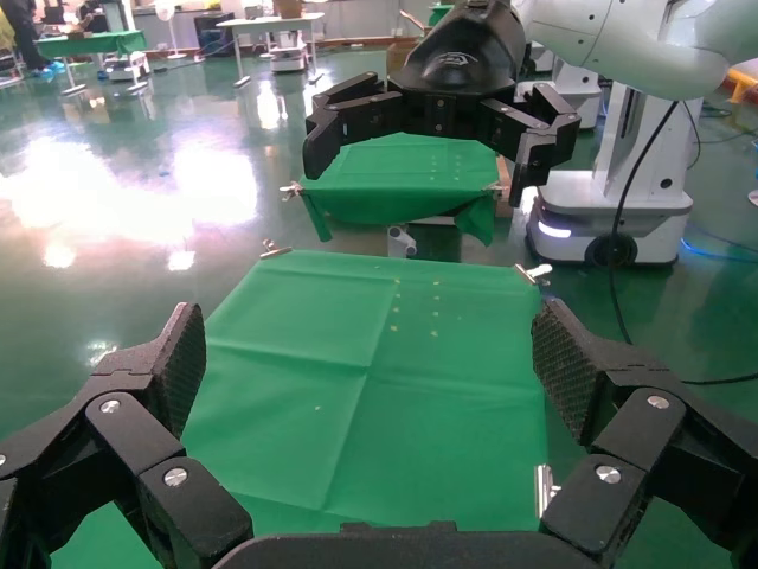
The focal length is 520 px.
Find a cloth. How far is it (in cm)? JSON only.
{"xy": [122, 42], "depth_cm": 575.7}
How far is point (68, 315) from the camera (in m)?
2.224
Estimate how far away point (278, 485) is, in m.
0.656
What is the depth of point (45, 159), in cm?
392.5
